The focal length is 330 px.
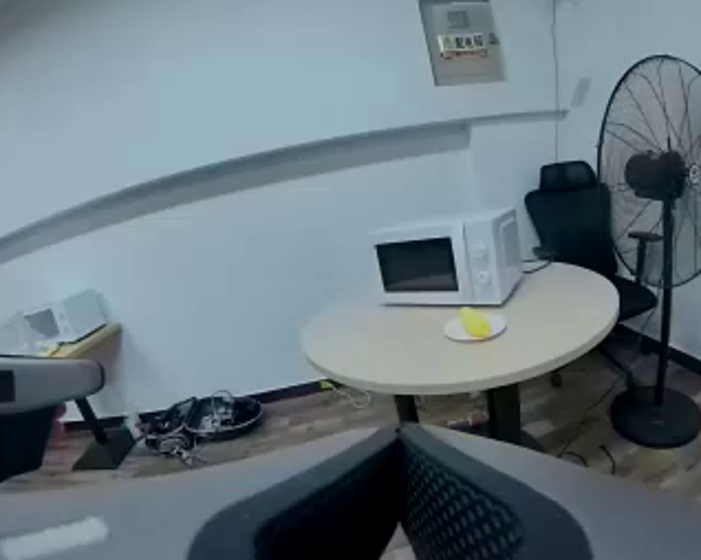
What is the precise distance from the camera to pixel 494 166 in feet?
5.825

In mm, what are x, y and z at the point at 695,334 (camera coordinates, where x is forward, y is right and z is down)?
(1138, 1715, 293)

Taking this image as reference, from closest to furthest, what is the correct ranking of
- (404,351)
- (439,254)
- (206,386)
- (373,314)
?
(404,351), (439,254), (373,314), (206,386)

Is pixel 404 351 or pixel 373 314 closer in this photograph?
pixel 404 351

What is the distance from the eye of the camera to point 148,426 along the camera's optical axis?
2010 millimetres

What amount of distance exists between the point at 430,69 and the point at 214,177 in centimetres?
138.3

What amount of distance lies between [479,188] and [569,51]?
1041 mm

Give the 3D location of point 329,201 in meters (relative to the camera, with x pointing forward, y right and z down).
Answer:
(1.907, -0.126, -0.453)

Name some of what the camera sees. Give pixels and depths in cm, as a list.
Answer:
- corn cob (475,320): 74.7 cm
- standing fan (664,203): 84.6 cm

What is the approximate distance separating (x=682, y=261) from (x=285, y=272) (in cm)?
193.6

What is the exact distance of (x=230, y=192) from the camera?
1905mm

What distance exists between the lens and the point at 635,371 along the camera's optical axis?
1385 millimetres

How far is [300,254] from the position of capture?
196.8 cm

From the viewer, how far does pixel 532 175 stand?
1758 mm

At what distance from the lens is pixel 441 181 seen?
1873 millimetres

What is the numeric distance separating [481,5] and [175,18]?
1806mm

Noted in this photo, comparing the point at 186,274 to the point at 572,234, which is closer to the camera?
the point at 572,234

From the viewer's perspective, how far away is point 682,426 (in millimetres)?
911
